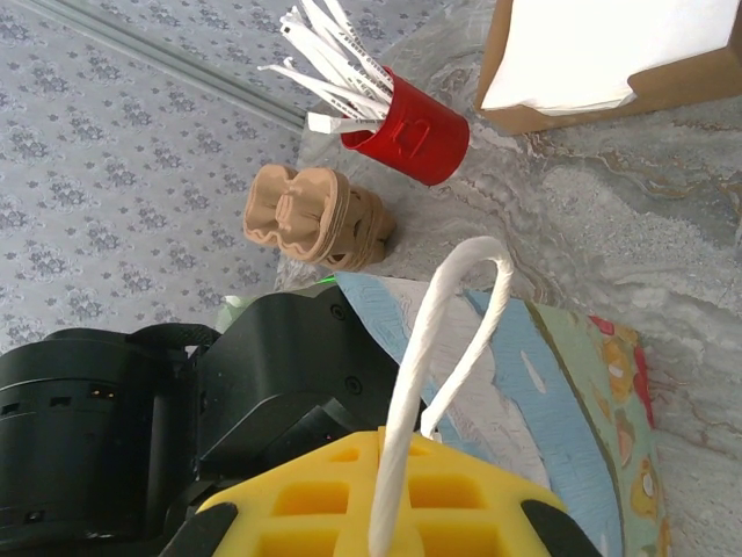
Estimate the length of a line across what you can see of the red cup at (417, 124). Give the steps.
Real span ≈ 8.3 cm
Opposite edges: (390, 166), (433, 100)
Span in pixels = √((433 − 390)² + (166 − 100)²) = 79 px
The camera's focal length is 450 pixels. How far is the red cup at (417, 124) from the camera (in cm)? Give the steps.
Depth = focal length × real span ÷ span in pixels = 450 × 8.3 ÷ 79 = 47.3 cm
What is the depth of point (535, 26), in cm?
41.8
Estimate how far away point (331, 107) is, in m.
0.84
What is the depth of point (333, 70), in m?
0.50
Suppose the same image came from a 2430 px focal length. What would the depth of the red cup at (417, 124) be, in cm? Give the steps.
Depth = focal length × real span ÷ span in pixels = 2430 × 8.3 ÷ 79 = 255.3 cm
